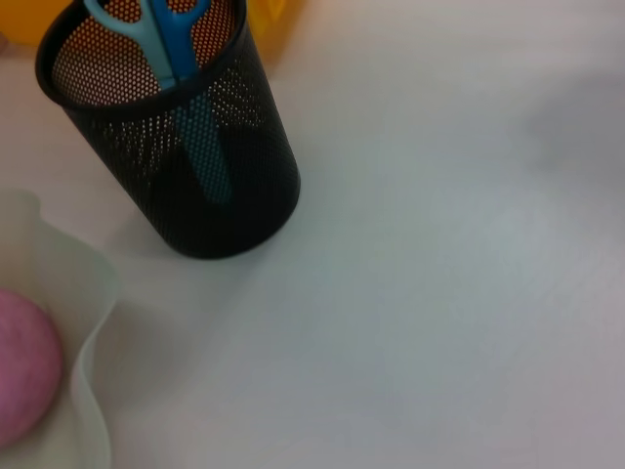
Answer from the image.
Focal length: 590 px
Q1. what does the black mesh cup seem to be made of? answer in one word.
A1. metal

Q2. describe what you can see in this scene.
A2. a black mesh cup with a pair of blue scissors in it stands on a pale surface near the top left. below it at the left edge is a rounded pink object in a whitish, wavy-edged container, and something orange-yellow shows at the top. the rest of the surface is mostly empty.

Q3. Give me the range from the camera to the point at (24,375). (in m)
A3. 0.232m

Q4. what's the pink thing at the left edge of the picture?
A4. it's a smooth, rounded pink object, only partly in view, sitting in a pale wavy-edged dish or wrapper.

